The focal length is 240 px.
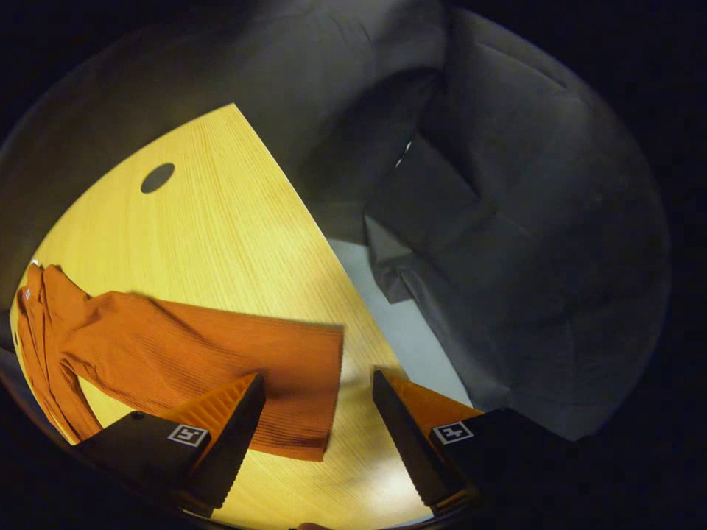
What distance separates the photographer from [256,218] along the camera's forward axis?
18.9 centimetres

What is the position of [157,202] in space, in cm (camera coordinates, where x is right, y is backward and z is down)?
(-21.4, -19.0, -8.3)

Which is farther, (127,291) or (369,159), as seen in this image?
(369,159)

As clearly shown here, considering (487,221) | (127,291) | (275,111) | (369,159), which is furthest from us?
(369,159)

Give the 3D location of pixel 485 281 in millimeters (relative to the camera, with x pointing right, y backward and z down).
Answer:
(285, -452, 37)

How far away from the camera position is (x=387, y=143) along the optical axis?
511 millimetres

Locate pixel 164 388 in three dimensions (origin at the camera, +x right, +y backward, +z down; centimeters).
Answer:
(-14.5, -11.8, 11.3)

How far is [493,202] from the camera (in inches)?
16.23

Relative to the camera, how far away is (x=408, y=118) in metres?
0.428

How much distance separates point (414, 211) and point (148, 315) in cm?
59.7

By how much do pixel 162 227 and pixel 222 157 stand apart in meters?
0.112

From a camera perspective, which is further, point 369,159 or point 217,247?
point 369,159

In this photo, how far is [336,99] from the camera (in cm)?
34.6

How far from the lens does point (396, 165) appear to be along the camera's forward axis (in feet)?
1.928

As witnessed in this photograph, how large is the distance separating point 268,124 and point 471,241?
1.651 feet

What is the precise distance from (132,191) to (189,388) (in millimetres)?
288

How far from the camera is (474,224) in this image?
471 mm

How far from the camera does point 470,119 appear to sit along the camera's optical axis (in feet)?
1.032

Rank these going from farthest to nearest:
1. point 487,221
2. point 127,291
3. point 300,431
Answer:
point 487,221
point 127,291
point 300,431

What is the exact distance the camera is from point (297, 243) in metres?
0.183

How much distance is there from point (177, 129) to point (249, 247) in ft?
1.050

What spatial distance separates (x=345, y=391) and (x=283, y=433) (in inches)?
2.31
